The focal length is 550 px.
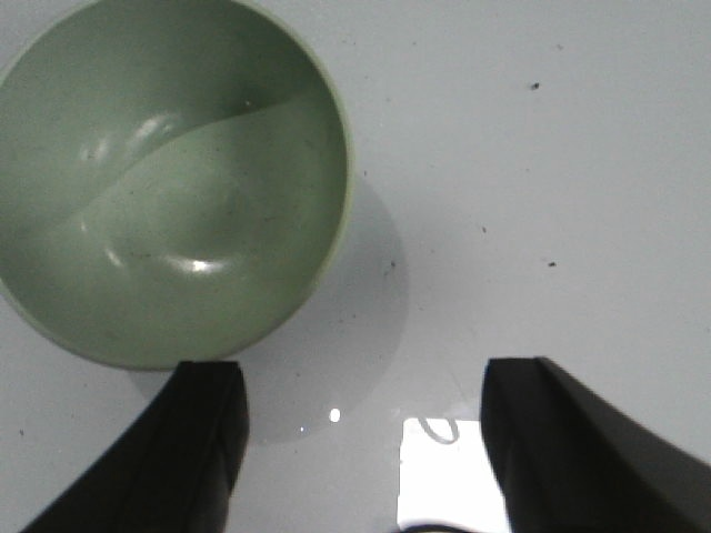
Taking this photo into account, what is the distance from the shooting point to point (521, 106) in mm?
254

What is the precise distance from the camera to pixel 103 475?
8.1cm

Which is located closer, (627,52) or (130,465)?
(130,465)

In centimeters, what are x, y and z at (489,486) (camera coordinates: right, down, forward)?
(6.0, 10.1, 23.9)

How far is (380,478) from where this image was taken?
241 mm

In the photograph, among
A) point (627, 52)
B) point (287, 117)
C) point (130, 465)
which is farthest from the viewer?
point (627, 52)

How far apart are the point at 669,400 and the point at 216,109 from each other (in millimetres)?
238

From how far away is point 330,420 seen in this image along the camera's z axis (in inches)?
9.58

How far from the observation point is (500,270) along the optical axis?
247mm

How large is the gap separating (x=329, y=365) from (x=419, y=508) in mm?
72

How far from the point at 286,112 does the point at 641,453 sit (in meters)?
0.190

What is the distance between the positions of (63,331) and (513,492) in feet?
0.541

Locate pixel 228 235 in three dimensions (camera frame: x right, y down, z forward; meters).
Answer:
(-0.056, -0.008, 0.250)

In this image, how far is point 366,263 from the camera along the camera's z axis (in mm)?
249

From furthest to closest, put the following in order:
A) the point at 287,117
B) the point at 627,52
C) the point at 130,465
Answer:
1. the point at 627,52
2. the point at 287,117
3. the point at 130,465

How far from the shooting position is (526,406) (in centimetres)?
9.5

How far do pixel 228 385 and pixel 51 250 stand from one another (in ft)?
0.512

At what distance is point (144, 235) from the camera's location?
0.822 ft

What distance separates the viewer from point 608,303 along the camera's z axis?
9.65 inches

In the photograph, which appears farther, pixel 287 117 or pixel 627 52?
pixel 627 52

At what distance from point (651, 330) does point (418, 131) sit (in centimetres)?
13.6

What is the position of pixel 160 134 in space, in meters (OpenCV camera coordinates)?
(-0.089, -0.055, 0.256)

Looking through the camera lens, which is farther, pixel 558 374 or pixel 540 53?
pixel 540 53
